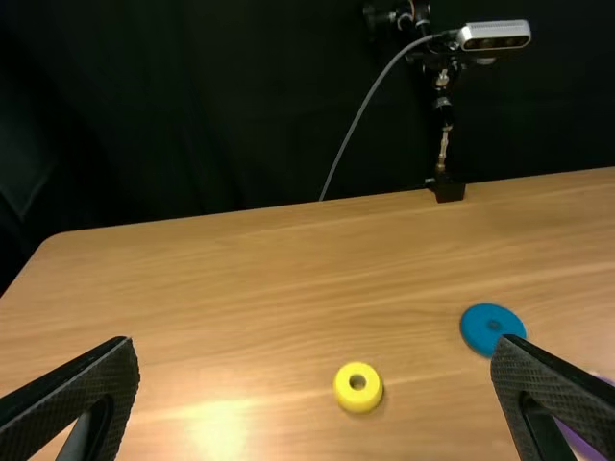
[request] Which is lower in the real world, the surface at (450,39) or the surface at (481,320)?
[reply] It's the surface at (481,320).
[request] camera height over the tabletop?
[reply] The camera is at 14.3 in.
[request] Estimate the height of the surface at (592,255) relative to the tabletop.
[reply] It's 0.0 in up.
